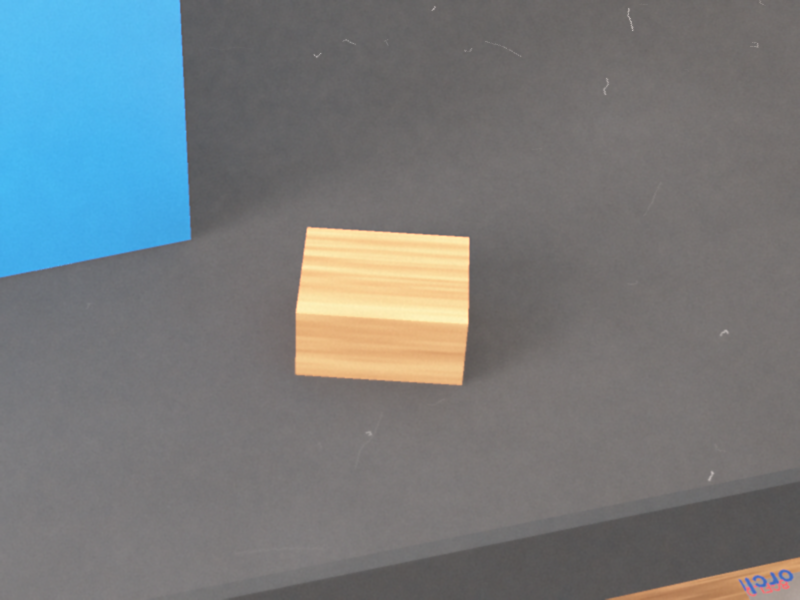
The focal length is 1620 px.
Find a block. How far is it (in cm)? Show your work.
Pixel: (383, 306)
Endpoints: (298, 300), (467, 311)
Span in the image = √((467 - 298)² + (311 - 300)²) = 169 px
Actual span ≈ 3.5 cm
Distance = focal length · actual span / span in the image = 1620 · 3.5 / 169 = 33.6 cm
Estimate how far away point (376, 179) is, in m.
0.39
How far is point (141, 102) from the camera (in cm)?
34.4
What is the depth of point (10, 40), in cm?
32.3
